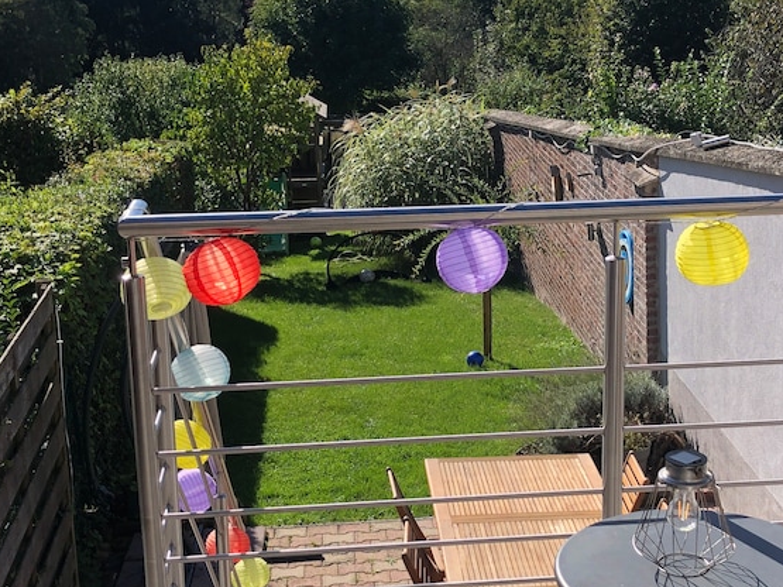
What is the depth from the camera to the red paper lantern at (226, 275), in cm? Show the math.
Edge pixels: (182, 271), (260, 271)
True span across the view ≈ 18.2 cm
Apparent span = 260 - 182 = 78 px
Focal length ≈ 1140 px
Depth = focal length × true span / apparent span = 1140 × 18.2 / 78 = 266.0 cm
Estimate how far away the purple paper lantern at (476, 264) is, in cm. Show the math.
Edge pixels: (435, 259), (508, 259)
True span across the view ≈ 16.6 cm
Apparent span = 508 - 435 = 73 px
Depth = focal length × true span / apparent span = 1140 × 16.6 / 73 = 259.2 cm
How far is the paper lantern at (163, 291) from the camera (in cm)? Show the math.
Edge pixels: (155, 255), (170, 317)
True span across the view ≈ 13.9 cm
Apparent span = √((170 - 155)² + (317 - 255)²) = 64 px
Depth = focal length × true span / apparent span = 1140 × 13.9 / 64 = 247.6 cm
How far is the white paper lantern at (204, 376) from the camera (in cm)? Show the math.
Edge pixels: (171, 372), (231, 372)
True span across the view ≈ 13.8 cm
Apparent span = 231 - 171 = 60 px
Depth = focal length × true span / apparent span = 1140 × 13.8 / 60 = 262.2 cm
